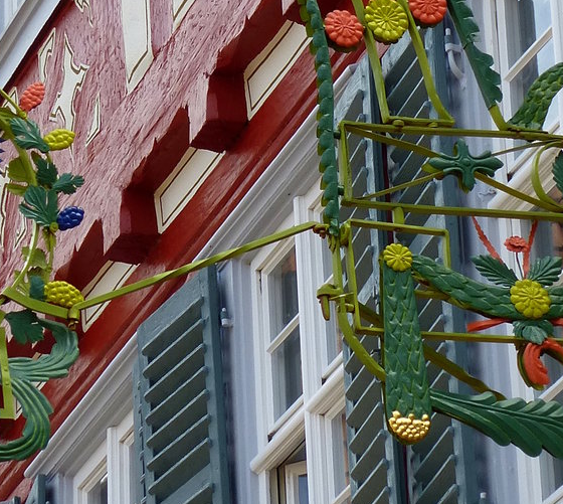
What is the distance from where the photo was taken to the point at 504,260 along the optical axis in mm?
13078

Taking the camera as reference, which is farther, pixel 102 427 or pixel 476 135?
pixel 102 427

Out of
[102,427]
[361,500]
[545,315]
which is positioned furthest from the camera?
[102,427]

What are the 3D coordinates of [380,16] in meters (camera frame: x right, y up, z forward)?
(0.20, 0.48, 10.40)

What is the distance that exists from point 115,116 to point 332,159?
7.96 meters

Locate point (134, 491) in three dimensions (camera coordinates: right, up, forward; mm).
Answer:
(-517, -840, 17837)

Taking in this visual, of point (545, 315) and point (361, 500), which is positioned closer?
point (545, 315)

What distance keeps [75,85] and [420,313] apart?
18.5ft

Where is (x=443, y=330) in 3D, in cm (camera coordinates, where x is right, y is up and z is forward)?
(43, -21, 1330)

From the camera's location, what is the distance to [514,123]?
1024cm

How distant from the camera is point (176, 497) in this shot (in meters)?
16.4

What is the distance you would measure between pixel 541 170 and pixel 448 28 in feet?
3.29

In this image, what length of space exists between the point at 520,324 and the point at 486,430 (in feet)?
1.23

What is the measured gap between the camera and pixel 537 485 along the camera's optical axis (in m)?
12.6

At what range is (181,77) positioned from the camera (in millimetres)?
17023

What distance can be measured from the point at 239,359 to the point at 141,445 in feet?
2.52

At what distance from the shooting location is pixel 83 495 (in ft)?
62.5

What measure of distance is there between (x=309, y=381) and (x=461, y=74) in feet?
5.22

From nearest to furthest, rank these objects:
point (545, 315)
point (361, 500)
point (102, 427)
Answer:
1. point (545, 315)
2. point (361, 500)
3. point (102, 427)

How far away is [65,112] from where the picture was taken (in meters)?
19.3

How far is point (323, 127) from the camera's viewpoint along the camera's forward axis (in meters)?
10.3

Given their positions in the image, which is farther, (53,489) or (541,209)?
(53,489)

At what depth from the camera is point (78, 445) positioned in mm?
18933
